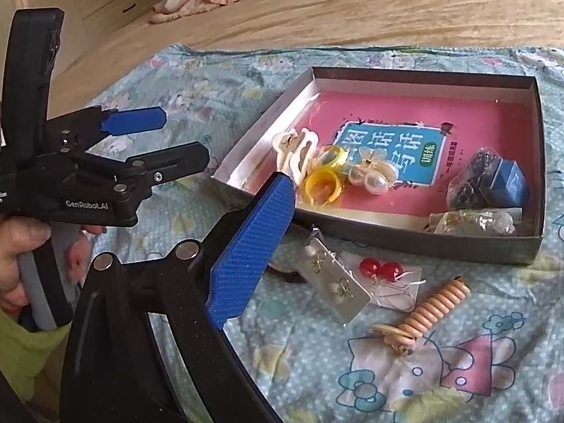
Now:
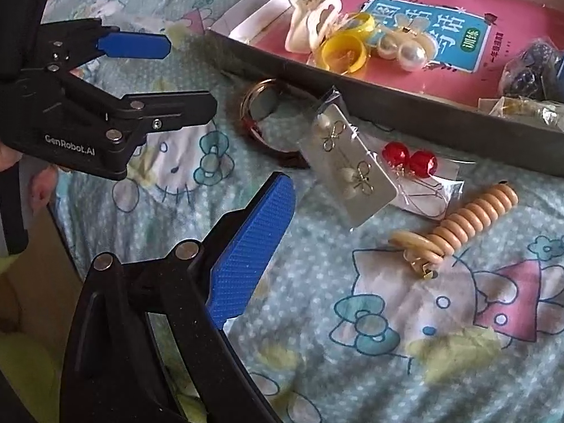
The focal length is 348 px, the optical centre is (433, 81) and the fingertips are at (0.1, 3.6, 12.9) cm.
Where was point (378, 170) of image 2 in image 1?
[355, 283]
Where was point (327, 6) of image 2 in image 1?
[305, 143]
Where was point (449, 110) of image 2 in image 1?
[404, 231]
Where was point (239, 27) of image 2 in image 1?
[236, 170]
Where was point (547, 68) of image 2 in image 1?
[485, 178]
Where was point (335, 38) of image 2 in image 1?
[315, 173]
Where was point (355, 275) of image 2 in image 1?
[352, 357]
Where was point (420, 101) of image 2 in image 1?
[381, 228]
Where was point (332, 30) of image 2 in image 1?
[312, 165]
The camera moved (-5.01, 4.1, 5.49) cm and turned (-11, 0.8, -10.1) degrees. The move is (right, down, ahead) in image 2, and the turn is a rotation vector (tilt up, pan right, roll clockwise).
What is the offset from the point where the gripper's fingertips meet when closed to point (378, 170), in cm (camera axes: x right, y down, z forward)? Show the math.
Same point in image 1: (355, 283)
Lens distortion: too large to triangulate
Depth ≈ 17.9 cm
Right of the camera = (x − centre x) × depth / focal length = (378 − 433) × 17.9 / 348 = -2.8 cm
Down from the camera = (y − centre y) × depth / focal length = (170 − 81) × 17.9 / 348 = 4.6 cm
Offset = (right, down, depth) − fingertips = (-2.8, 4.6, 17.9) − (0.1, 3.6, 12.9) = (-2.9, 1.0, 5.0) cm
Would closing now pinch that exact spot? no
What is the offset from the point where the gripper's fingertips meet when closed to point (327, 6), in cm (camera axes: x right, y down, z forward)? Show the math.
Same point in image 1: (305, 143)
Lens distortion: too large to triangulate
Depth ≈ 27.5 cm
Right of the camera ≈ -8.8 cm
Down from the camera ≈ -6.3 cm
Offset = (right, down, depth) − fingertips = (-8.8, -6.3, 27.5) − (0.1, 3.6, 12.9) = (-8.9, -9.9, 14.6) cm
Would closing now pinch that exact spot? no
